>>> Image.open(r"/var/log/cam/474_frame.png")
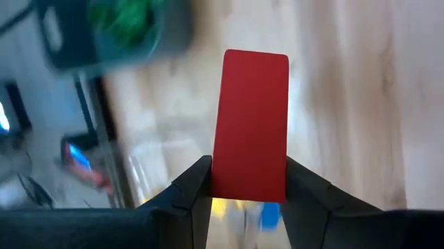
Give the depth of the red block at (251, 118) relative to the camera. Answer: 90 mm
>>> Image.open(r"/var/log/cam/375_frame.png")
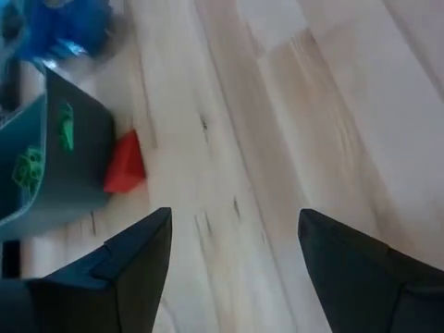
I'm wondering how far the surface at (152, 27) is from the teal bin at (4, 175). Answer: 272 mm
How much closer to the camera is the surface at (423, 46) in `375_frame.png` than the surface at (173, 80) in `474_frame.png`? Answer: 129 mm
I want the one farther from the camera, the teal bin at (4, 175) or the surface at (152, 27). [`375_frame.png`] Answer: The teal bin at (4, 175)
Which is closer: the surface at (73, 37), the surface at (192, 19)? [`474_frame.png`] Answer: The surface at (192, 19)
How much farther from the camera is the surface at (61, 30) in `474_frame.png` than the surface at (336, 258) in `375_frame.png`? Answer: 239 mm
